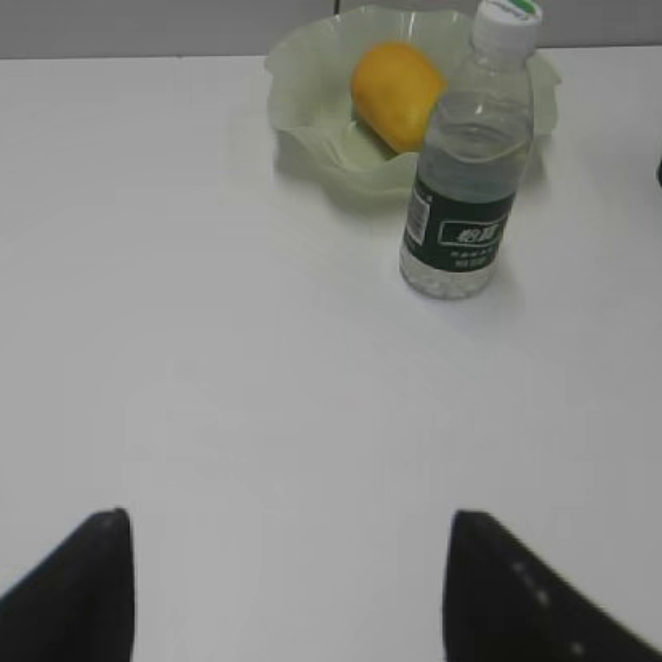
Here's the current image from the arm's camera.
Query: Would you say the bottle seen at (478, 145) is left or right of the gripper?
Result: right
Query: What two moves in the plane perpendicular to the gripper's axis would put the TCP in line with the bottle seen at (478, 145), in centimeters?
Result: right 10, up 3
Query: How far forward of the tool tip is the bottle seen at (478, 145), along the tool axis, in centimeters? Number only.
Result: 32
